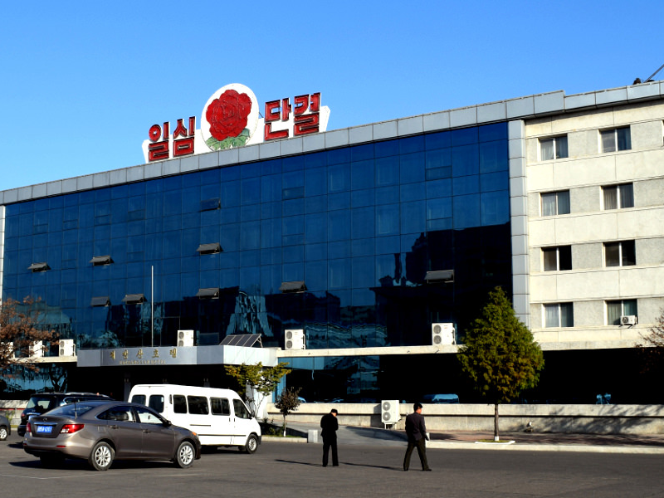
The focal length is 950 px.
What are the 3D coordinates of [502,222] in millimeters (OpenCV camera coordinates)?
(7974, -1225, 44746)

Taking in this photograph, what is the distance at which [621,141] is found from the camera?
143 ft

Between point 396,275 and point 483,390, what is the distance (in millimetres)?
11178

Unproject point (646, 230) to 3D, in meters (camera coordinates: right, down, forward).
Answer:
(13.78, -0.82, 42.25)

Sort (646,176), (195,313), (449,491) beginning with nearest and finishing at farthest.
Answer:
(449,491) < (646,176) < (195,313)

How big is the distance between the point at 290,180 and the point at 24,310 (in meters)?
20.7

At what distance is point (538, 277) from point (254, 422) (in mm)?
19269

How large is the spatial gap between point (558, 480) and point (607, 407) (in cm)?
2249

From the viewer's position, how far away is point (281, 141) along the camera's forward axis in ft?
168

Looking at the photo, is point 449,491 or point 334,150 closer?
point 449,491

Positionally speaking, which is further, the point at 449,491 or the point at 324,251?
the point at 324,251

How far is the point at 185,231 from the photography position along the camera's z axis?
54.2 m

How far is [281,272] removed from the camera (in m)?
50.5

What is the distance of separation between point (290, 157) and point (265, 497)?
119 ft

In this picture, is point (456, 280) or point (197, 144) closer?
point (456, 280)

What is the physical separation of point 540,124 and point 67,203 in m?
30.4

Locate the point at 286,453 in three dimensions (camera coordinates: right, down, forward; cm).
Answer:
(-141, 637, 2942)

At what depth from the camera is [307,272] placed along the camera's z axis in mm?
49617

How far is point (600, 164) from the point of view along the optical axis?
4378 cm

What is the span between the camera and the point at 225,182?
53.3 meters

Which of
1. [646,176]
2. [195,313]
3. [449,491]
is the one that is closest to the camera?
[449,491]

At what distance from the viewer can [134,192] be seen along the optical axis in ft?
186

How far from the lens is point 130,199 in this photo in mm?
56761
